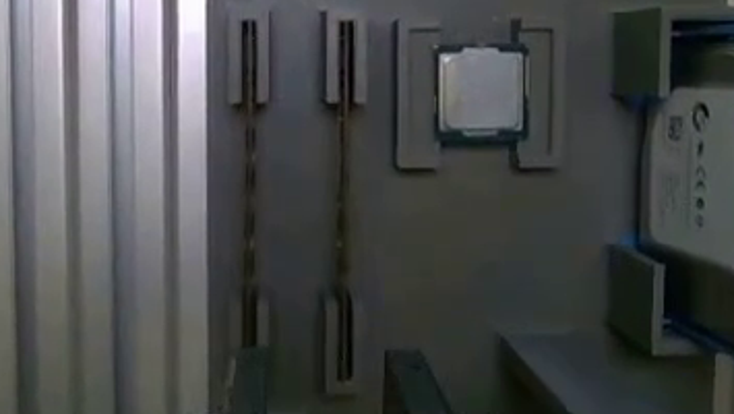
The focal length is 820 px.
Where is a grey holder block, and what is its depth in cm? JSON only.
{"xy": [633, 317], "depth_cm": 30.6}
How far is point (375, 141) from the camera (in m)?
0.320
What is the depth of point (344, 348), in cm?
30.8
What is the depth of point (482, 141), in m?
0.319
